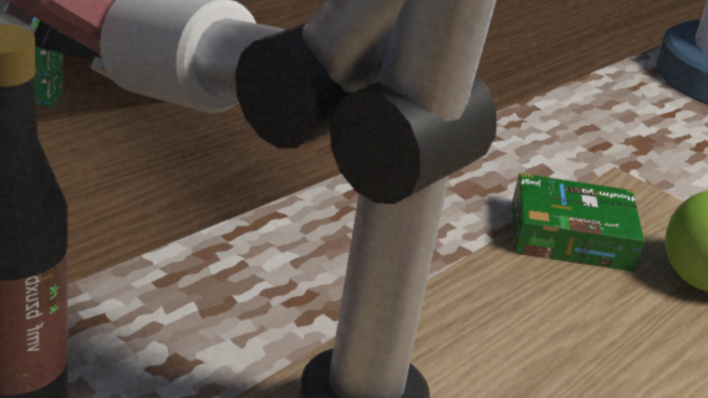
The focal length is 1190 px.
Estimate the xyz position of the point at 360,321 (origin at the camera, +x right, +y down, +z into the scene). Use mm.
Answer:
(3, 64, 627)

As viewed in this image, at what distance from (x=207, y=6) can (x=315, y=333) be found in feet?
0.757

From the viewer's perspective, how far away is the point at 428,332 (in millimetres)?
775

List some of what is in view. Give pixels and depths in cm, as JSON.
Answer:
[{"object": "box", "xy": [576, 223], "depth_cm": 85.8}, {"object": "bottle", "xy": [6, 255], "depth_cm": 57.1}]

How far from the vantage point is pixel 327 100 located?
57.7cm

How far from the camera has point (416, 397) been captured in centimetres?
66.7

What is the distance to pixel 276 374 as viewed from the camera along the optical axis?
0.720 metres

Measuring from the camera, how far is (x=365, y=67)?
1.874 feet

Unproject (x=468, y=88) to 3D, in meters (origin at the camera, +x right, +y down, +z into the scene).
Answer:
(0.053, -0.051, 0.560)

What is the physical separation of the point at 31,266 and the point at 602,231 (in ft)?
1.416

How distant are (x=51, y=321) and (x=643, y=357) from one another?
38.9 centimetres

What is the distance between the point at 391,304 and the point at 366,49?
0.137m

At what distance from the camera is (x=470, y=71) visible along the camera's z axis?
552 millimetres

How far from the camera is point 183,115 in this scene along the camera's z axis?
219.7cm

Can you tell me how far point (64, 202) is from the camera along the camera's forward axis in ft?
1.947
